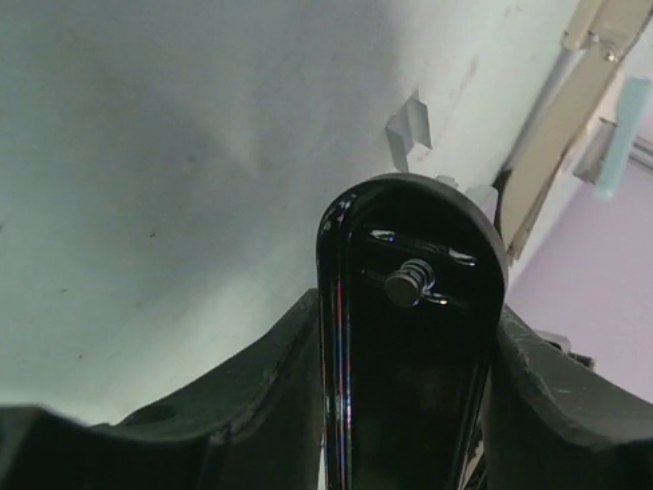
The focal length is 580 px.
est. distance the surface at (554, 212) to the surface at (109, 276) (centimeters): 66.7
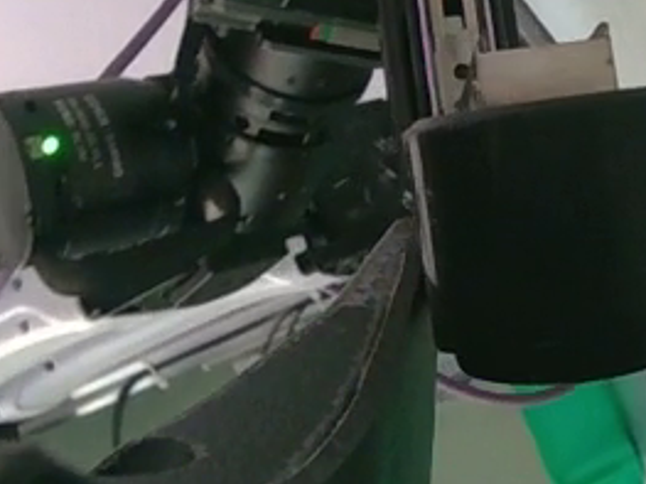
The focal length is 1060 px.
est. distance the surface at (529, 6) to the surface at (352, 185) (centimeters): 13.2
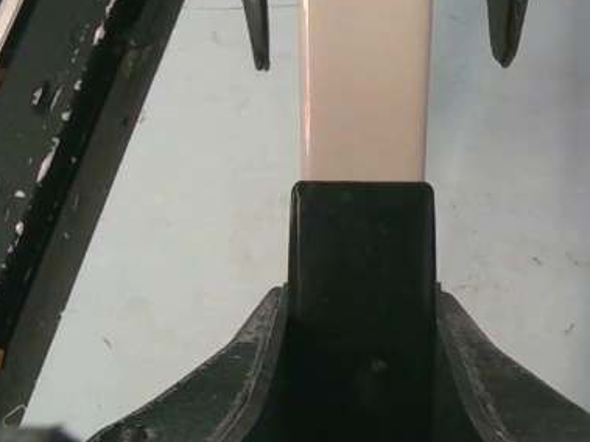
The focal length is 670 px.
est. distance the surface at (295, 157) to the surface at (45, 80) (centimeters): 13.8
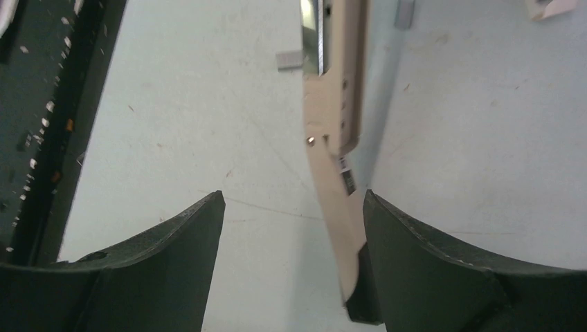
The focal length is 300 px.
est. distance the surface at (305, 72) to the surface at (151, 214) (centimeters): 16.4
